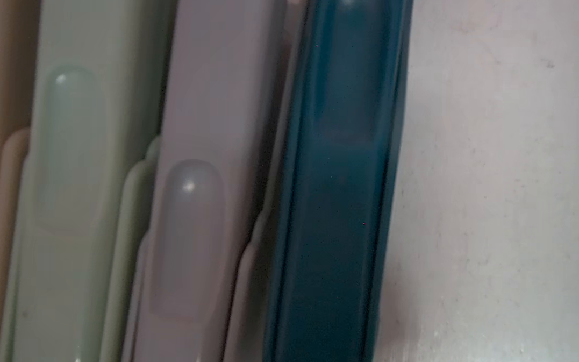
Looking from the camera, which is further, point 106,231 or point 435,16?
point 435,16

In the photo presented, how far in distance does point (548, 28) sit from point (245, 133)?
99 millimetres

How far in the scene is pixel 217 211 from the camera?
0.083 meters

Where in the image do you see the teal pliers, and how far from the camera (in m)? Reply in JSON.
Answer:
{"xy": [339, 227], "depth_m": 0.080}

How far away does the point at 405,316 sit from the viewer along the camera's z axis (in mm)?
110

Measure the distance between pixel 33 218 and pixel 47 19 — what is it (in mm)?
40

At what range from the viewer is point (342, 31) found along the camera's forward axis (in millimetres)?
79

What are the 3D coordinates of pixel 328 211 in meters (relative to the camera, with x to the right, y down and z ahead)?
(0.009, 0.007, 0.080)

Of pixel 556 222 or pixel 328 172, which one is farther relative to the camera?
pixel 556 222

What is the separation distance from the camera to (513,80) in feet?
0.347

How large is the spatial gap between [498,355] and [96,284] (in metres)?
0.116

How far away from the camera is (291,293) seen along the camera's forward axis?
0.081 metres

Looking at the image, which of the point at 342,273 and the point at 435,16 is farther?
the point at 435,16

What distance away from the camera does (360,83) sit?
0.258 feet

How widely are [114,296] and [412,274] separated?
0.081m

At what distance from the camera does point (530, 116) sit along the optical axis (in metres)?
0.105

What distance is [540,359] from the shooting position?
0.103m

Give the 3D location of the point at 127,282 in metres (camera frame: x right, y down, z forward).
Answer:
(-0.037, 0.022, 0.090)
